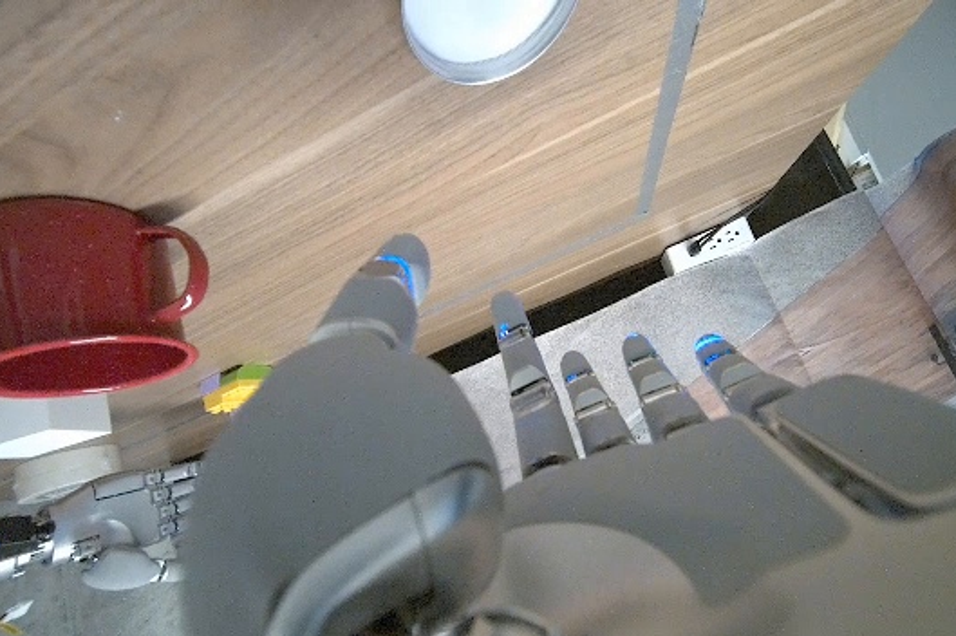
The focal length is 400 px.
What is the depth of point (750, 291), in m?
0.694
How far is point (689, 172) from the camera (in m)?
0.454
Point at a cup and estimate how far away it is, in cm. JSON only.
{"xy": [78, 306], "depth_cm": 19.9}
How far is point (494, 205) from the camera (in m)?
0.373
